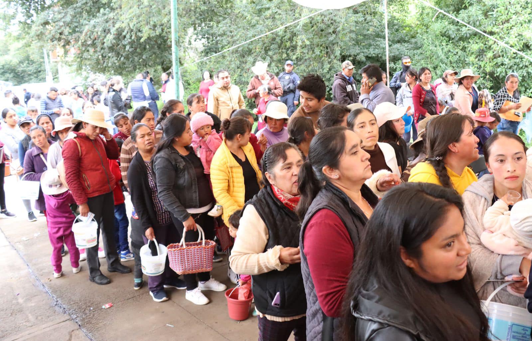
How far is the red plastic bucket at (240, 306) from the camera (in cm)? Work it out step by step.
Edges: (237, 286), (237, 321)
True size ≈ 29.2 cm
Apparent size = 321 − 286 = 35 px
Focal length ≈ 420 px
Distance = focal length × true size ÷ apparent size = 420 × 29.2 ÷ 35 = 350.4 cm
